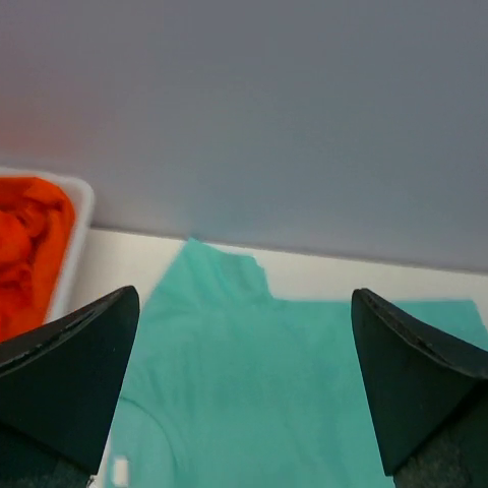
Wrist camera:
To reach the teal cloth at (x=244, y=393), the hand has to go left.
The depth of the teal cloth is 51 cm.
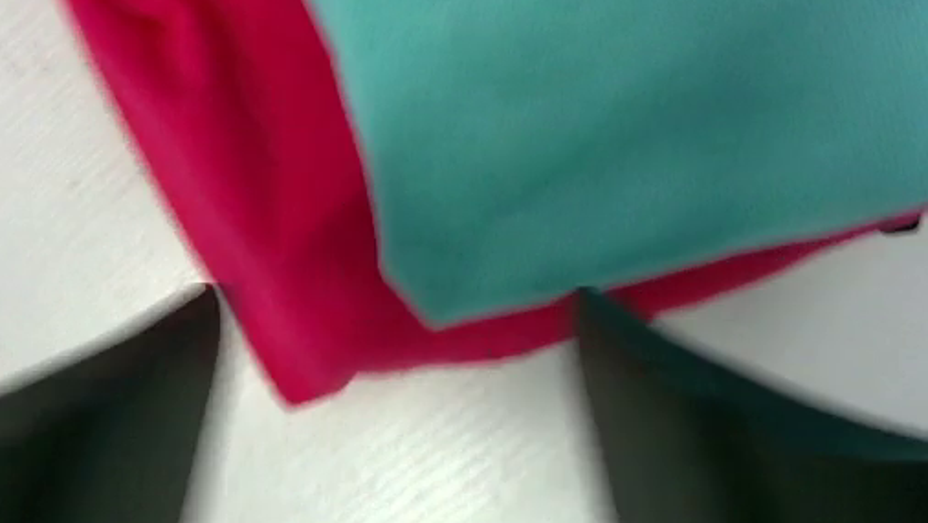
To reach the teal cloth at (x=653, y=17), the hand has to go right.
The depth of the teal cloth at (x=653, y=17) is 13 cm.
